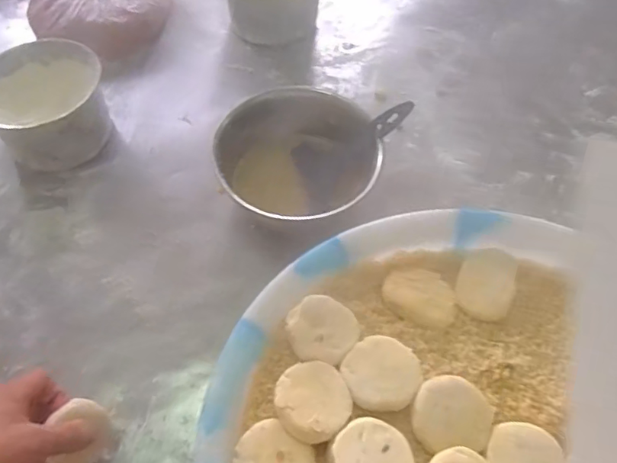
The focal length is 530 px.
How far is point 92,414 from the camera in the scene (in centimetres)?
44.5

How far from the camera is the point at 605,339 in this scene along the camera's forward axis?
252 mm

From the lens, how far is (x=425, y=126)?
704 mm

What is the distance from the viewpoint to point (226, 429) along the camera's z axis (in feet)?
1.268

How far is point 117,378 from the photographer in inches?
20.39

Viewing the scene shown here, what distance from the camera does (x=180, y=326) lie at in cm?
55.5

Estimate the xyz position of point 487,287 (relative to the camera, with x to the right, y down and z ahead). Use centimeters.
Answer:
(15.0, 4.8, 46.5)

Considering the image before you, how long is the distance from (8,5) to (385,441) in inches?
34.11

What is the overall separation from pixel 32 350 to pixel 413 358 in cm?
37.8

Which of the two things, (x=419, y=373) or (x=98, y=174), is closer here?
(x=419, y=373)

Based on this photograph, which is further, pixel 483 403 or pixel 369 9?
pixel 369 9

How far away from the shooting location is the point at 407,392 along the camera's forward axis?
1.331 feet

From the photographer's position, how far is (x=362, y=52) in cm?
78.0

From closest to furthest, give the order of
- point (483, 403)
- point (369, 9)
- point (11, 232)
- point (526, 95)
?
point (483, 403) < point (11, 232) < point (526, 95) < point (369, 9)

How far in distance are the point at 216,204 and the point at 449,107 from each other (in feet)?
1.119

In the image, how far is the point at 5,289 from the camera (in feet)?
1.824

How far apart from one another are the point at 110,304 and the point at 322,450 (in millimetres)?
294

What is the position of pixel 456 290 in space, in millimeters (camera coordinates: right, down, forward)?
(125, 50, 468)

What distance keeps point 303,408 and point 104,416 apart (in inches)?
7.75

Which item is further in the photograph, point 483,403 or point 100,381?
point 100,381

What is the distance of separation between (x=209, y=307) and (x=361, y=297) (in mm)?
194

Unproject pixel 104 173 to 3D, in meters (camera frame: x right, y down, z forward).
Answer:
(-0.254, -0.072, 0.639)

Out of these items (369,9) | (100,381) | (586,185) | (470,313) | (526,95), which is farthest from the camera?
(369,9)
